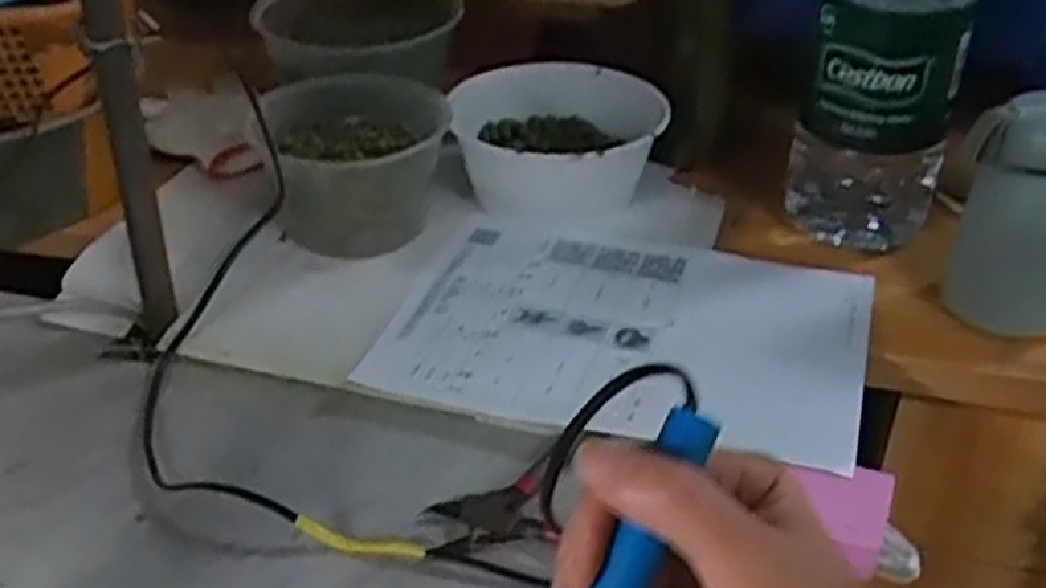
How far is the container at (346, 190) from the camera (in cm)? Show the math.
Endpoints: (262, 114), (450, 114)
Actual size ≈ 14.4 cm
Size in pixels = 450 - 262 = 188 px
Focal length ≈ 1010 px
Depth = focal length · actual size / size in pixels = 1010 · 14.4 / 188 = 77.4 cm
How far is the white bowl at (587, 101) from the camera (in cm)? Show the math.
Endpoints: (451, 125), (668, 125)
Actual size ≈ 18.0 cm
Size in pixels = 668 - 451 = 217 px
Depth = focal length · actual size / size in pixels = 1010 · 18.0 / 217 = 83.8 cm
